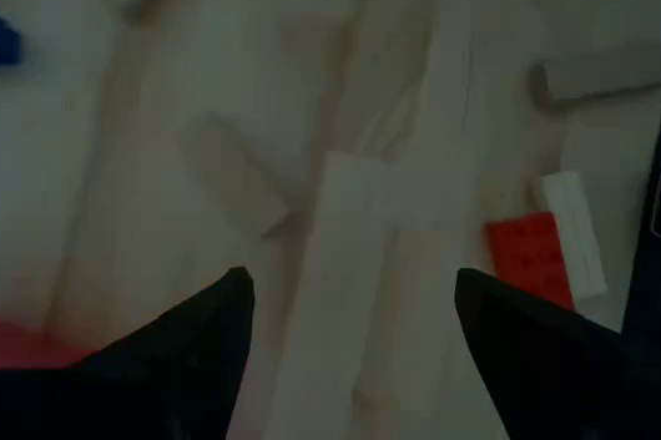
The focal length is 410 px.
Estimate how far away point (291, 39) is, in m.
0.248
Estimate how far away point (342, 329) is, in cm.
23.9
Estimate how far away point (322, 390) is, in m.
0.237
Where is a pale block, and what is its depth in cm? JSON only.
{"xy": [571, 229], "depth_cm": 22.7}
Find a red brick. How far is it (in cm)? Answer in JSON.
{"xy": [529, 259], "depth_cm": 22.5}
